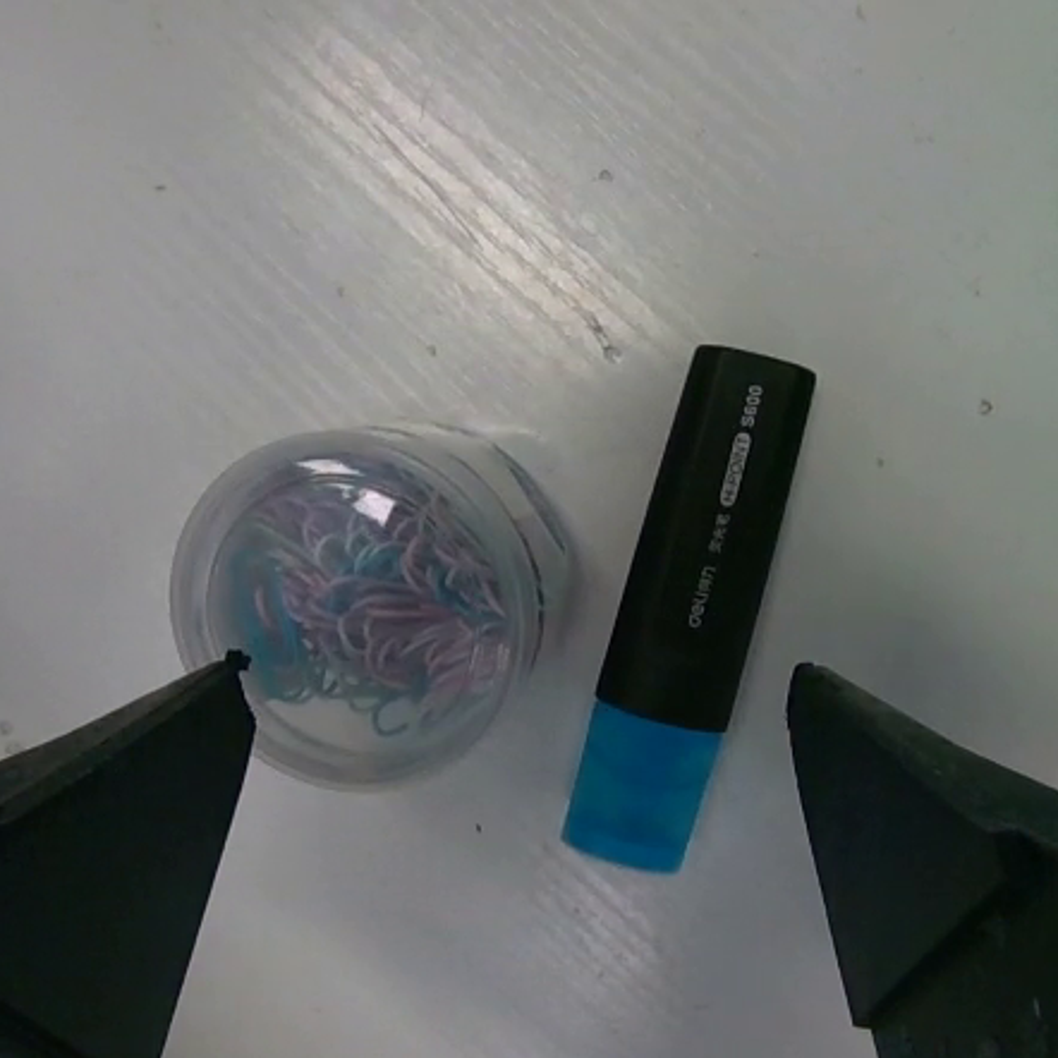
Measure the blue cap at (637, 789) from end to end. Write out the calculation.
Physical size ≈ 2.5 cm
Edges: (578, 774), (699, 806)
Size in pixels = √((699 − 578)² + (806 − 774)²) = 125 px
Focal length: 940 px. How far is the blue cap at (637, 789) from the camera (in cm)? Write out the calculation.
Distance = focal length × physical size / size in pixels = 940 × 2.5 / 125 = 18.8 cm
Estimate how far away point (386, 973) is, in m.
0.214
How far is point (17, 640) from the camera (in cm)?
20.7
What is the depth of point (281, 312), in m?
0.191
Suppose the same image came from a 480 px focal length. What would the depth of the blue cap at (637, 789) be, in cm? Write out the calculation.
Distance = focal length × physical size / size in pixels = 480 × 2.5 / 125 = 9.6 cm
